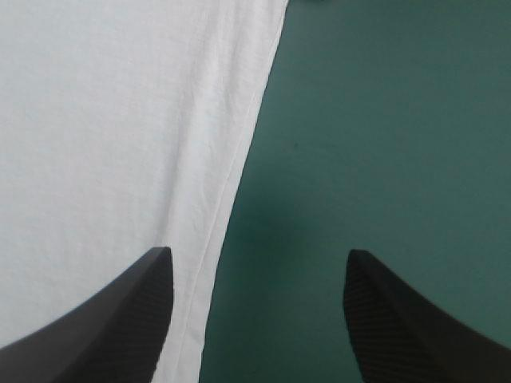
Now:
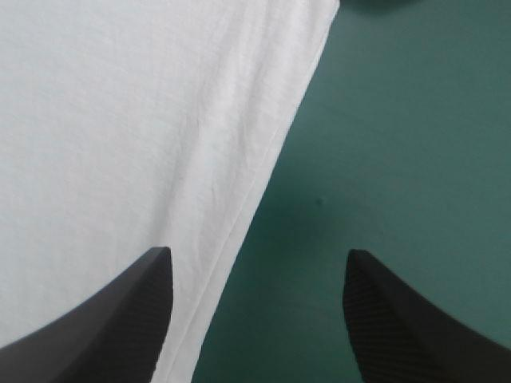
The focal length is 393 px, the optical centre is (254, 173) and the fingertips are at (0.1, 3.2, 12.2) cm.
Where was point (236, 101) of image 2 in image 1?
[220, 75]
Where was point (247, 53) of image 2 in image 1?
[225, 37]
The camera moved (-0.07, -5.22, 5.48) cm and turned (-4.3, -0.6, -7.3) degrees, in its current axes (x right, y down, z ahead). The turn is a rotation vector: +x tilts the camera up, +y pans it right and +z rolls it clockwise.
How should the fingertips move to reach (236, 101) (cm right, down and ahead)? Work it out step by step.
In image 1: (220, 75)
Lens distortion: small
Without the rotation = (220, 75) rotated by (4.3, 0.6, 7.3) degrees = (238, 40)
Parallax in y = 40 - 101 = -61 px
Pixels from centre = 40 - 173 = -133 px
Depth = (focal length * move down - pixels from centre * move ahead) / parallax = (393 * (-5.22) - (-133) * 5.48) / (-61) = (-2051.46 - (-728.84)) / (-61) = -1322.62 / (-61) = 21.7 cm
Right of the camera = (x - centre x) * depth / focal length = (236 - 254) * 21.7 / 393 = -1.0 cm
Down from the camera = (y - centre y) * depth / focal length = (101 - 173) * 21.7 / 393 = -4.0 cm
Offset = (right, down, depth) - fingertips = (-1.0, -4.0, 21.7) - (0.1, 3.2, 12.2) = (-1.1, -7.2, 9.5) cm
Between the fingers? no
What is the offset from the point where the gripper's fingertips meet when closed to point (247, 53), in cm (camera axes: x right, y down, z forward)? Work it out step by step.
In image 1: (225, 37)
Lens distortion: small
Without the rotation = (225, 37) rotated by (4.3, 0.6, 7.3) degrees = (248, 1)
Parallax in y = 1 - 53 = -52 px
Pixels from centre = 1 - 173 = -172 px
Depth = (focal length * move down - pixels from centre * move ahead) / parallax = (393 * (-5.22) - (-172) * 5.48) / (-52) = (-2051.46 - (-942.56)) / (-52) = -1108.9 / (-52) = 21.3 cm
Right of the camera = (x - centre x) * depth / focal length = (247 - 254) * 21.3 / 393 = -0.4 cm
Down from the camera = (y - centre y) * depth / focal length = (53 - 173) * 21.3 / 393 = -6.5 cm
Offset = (right, down, depth) - fingertips = (-0.4, -6.5, 21.3) - (0.1, 3.2, 12.2) = (-0.5, -9.7, 9.1) cm
Between the fingers? no
